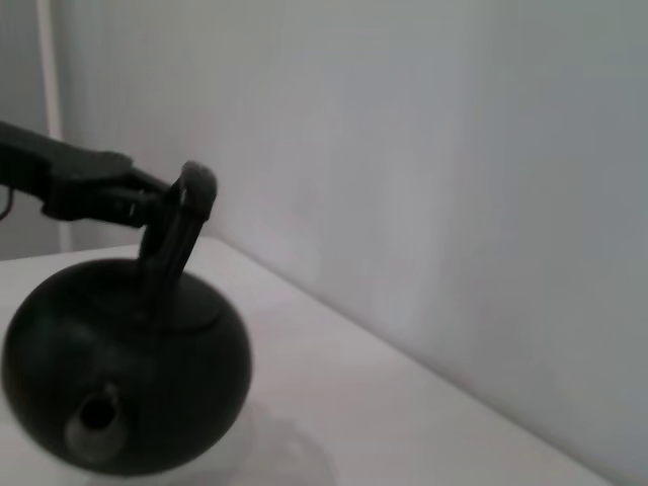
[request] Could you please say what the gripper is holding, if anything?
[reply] A dark, round teapot
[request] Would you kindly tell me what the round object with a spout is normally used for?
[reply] Brewing and pouring tea
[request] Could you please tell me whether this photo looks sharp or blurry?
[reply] Somewhat blurry
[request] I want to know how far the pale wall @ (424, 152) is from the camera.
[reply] 0.522 m.
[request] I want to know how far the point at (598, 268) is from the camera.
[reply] 0.407 m.
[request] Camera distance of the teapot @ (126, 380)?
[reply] 0.312 m.
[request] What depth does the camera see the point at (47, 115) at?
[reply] 1.164 m.
